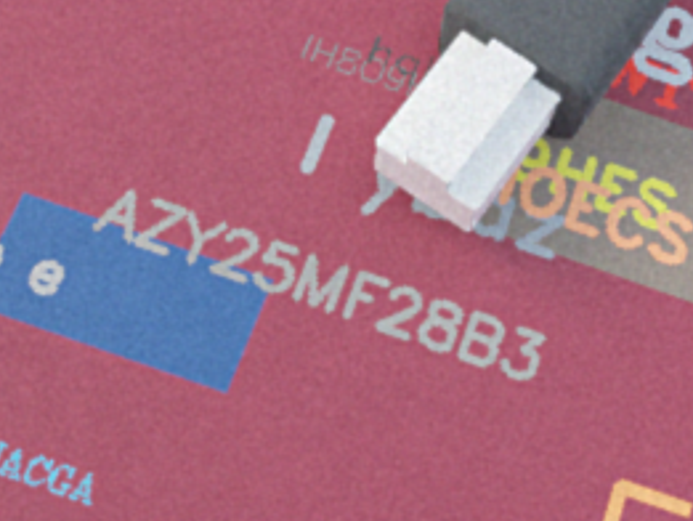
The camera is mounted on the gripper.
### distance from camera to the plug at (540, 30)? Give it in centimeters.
11.0 cm

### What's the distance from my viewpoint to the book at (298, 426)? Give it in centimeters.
11.2 cm

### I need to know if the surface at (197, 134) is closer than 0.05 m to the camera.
no

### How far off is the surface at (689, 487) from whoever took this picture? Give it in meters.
0.110 m

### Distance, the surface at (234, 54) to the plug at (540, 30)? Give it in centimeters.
3.3 cm

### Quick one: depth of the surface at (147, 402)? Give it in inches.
4.4 in

